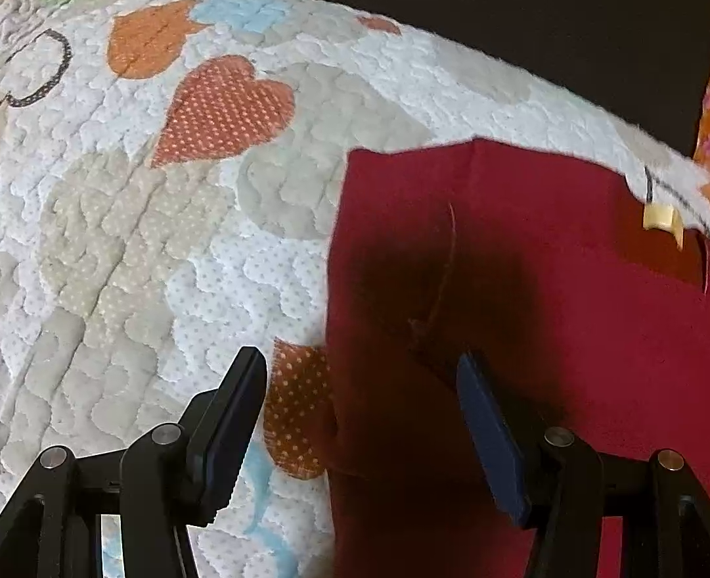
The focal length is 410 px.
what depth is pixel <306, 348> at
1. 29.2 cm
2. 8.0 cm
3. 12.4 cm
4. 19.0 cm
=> 4.
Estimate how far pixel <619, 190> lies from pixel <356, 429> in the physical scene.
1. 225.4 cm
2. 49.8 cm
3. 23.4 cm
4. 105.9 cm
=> 3.
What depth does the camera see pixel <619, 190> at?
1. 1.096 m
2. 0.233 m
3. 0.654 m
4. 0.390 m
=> 2.
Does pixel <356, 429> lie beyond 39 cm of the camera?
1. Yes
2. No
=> 2.
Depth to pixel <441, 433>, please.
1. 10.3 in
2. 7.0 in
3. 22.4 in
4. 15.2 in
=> 2.
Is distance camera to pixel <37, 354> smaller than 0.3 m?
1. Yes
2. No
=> 1.
